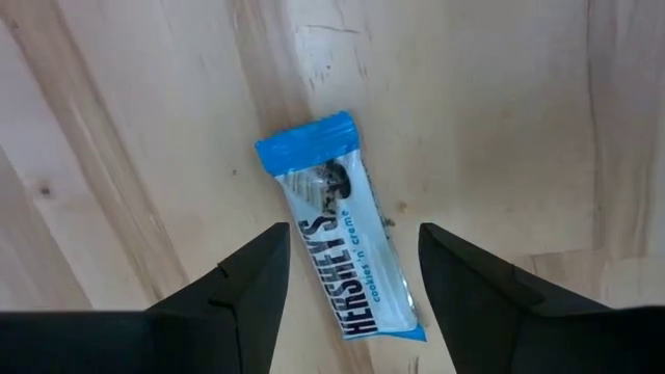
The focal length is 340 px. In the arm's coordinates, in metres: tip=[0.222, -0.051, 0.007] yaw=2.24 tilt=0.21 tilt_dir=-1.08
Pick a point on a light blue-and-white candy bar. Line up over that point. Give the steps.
Light blue-and-white candy bar: pixel (345, 252)
Going straight down, the gripper lands at: (365, 233)
Gap right in the picture ~ -0.008 m
Gap up in the picture ~ -0.008 m
Picture right, in the arm's axes = (cos(yaw), sin(yaw)) = (cos(2.24), sin(2.24)) = (-0.620, 0.784)
Picture up, in the arm's axes = (-sin(yaw), cos(yaw)) = (-0.784, -0.620)
Move = gap right * picture right + gap up * picture up = -0.008 * (-0.620, 0.784) + (-0.008) * (-0.784, -0.620) = (0.011, -0.001) m
New position = tip + move = (0.222, -0.051) + (0.011, -0.001) = (0.233, -0.052) m
Distance to move = sqrt(0.011**2 + (-0.001)**2) = 0.011 m
Lined up already (within 0.02 m)? 0.011 < 0.02, so yes
